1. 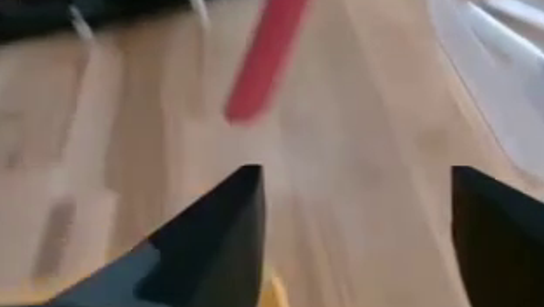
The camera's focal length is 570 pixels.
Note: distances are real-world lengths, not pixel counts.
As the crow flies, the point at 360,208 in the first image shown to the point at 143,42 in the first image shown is 27.2cm.
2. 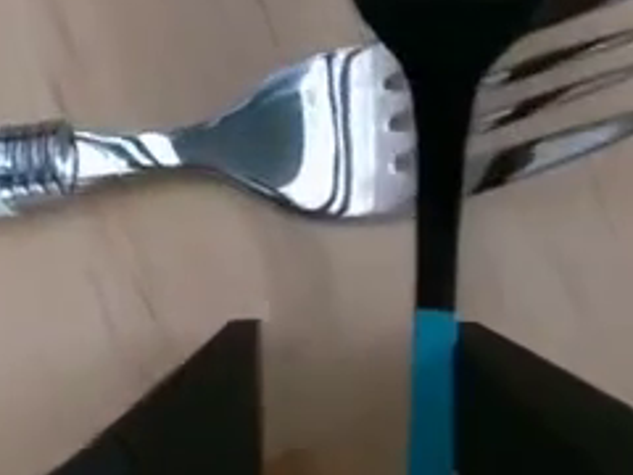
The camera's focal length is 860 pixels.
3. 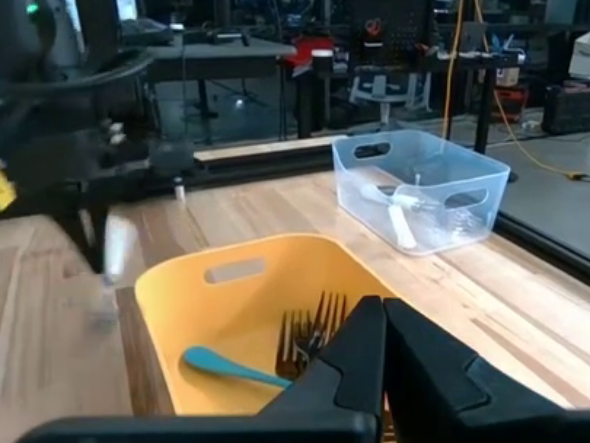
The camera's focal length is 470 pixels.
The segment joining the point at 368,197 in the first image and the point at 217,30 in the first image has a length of 23.3cm.
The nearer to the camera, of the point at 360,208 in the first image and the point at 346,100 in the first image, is the point at 360,208 in the first image.
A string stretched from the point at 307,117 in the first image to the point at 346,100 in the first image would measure 2.9cm.
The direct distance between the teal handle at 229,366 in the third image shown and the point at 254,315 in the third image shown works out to 4.3cm.
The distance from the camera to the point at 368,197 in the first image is 32.2cm.
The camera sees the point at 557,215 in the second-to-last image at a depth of 11.1cm.
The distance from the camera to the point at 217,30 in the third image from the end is 48.5cm.
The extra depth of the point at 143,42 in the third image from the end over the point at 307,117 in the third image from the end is 11.5cm.
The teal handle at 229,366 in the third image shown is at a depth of 33.6cm.
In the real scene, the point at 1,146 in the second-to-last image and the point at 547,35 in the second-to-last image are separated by 7.6cm, point to point.
